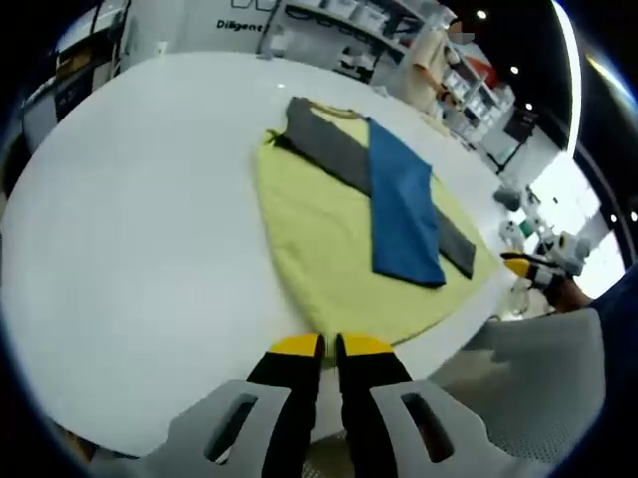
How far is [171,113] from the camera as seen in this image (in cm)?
21.2

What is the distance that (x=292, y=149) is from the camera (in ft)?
0.79

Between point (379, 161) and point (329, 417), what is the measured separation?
32.1cm

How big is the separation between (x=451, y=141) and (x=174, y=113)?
1219 millimetres

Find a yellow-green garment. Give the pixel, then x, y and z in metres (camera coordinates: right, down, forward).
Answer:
[329, 249], at (0.005, 0.008, 0.176)

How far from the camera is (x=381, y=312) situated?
0.16 meters

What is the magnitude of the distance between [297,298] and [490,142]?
17.199ft

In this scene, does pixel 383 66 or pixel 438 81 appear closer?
pixel 438 81

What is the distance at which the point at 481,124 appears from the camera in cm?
297.4

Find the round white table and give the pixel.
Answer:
(130, 219)

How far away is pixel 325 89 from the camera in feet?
1.71

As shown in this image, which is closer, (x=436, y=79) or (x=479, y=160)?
(x=436, y=79)

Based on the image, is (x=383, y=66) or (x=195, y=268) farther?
(x=383, y=66)

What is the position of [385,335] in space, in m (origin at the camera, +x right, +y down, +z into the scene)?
(0.048, 0.074, 0.148)

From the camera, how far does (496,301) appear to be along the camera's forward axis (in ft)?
0.79

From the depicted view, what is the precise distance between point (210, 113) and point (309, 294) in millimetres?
289

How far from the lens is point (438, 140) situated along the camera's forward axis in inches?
28.43

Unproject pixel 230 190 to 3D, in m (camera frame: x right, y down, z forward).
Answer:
(-0.083, -0.043, 0.174)

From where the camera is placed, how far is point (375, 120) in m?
0.47
